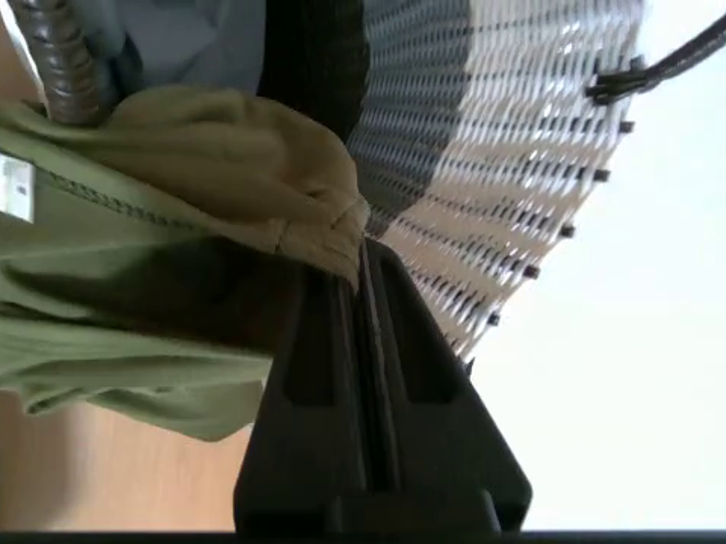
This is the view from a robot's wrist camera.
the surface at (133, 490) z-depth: 680 millimeters
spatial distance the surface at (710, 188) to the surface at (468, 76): 405 millimeters
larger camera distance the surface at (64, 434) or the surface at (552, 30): the surface at (64, 434)
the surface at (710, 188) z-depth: 625 millimeters
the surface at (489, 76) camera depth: 382 millimeters
